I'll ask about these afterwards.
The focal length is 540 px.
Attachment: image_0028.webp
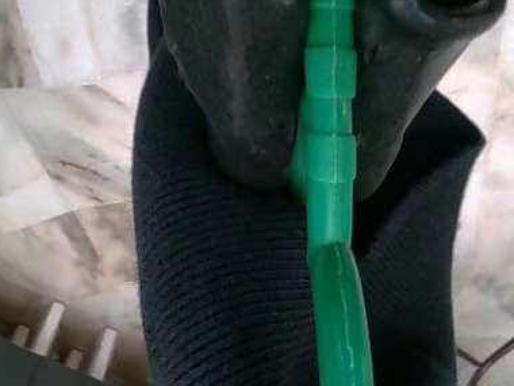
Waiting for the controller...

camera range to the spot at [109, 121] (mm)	1037
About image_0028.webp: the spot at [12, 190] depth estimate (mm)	1212
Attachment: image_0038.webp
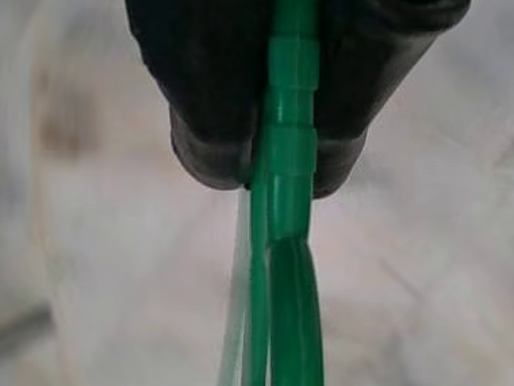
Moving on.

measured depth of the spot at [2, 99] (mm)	811
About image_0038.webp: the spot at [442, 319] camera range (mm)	708
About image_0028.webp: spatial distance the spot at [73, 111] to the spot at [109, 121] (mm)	70
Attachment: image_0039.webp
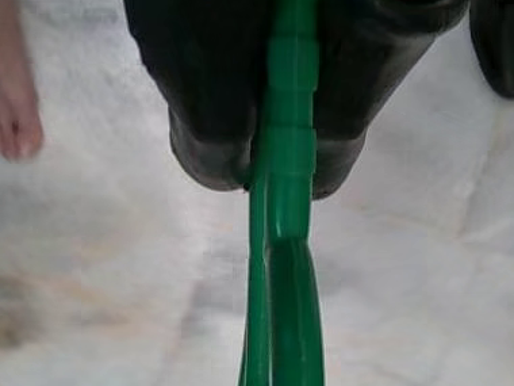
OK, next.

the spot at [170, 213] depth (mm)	611
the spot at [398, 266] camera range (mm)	617
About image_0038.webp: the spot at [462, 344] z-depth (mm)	712
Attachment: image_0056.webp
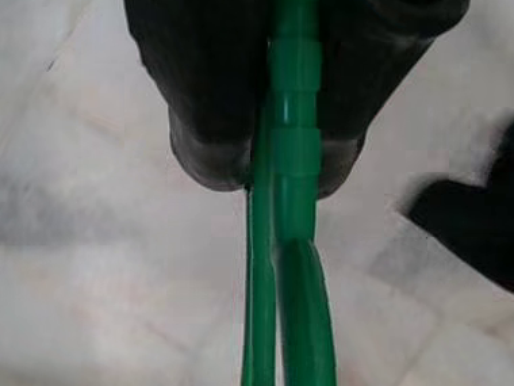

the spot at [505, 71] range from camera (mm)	678
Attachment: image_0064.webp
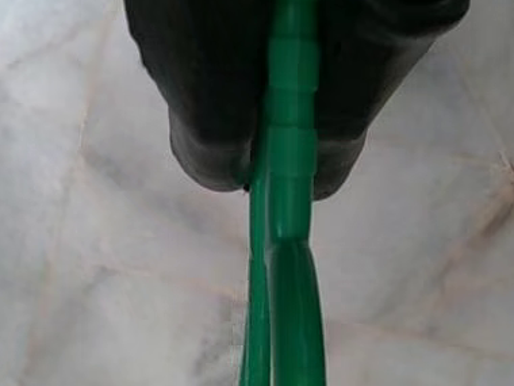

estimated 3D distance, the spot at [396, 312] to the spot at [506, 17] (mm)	368
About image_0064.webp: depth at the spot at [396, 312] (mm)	656
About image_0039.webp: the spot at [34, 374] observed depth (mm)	630
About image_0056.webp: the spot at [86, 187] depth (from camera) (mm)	630
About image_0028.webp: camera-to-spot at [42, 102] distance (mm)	1020
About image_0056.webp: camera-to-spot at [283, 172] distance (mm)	63
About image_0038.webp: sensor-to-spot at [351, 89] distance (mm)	70
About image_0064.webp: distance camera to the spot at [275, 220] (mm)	62
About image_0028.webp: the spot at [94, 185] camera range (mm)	1173
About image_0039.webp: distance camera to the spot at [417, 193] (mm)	611
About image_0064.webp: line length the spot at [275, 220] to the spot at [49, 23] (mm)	619
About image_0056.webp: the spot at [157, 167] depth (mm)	634
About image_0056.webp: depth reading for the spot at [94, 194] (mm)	633
